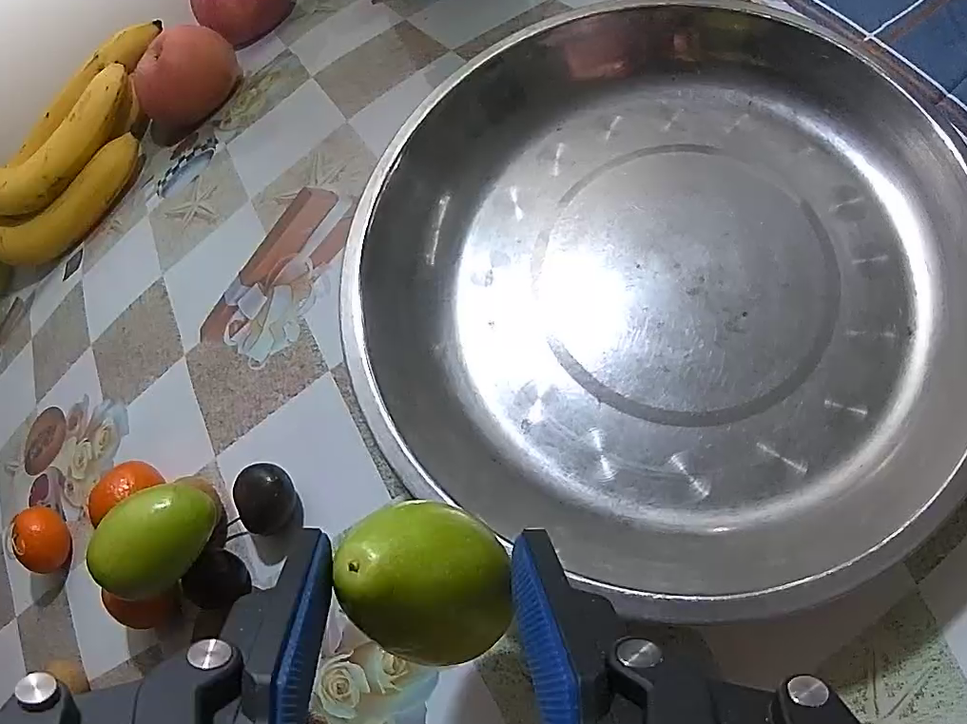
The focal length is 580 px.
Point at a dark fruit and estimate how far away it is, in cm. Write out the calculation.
Position in the image: (262, 490)
Opposite edges: (252, 464), (278, 532)
Apparent span = sqrt((278 - 252)^2 + (532 - 464)^2) = 73 px
Actual span: about 2.7 cm
Depth = focal length * actual span / apparent span = 580 * 2.7 / 73 = 21.5 cm
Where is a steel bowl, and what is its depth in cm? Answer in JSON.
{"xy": [674, 302], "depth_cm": 18.4}
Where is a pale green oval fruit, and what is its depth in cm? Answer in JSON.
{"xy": [420, 576], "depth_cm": 10.8}
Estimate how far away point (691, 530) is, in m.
0.157
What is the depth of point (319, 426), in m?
0.228
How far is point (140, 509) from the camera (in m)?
0.187
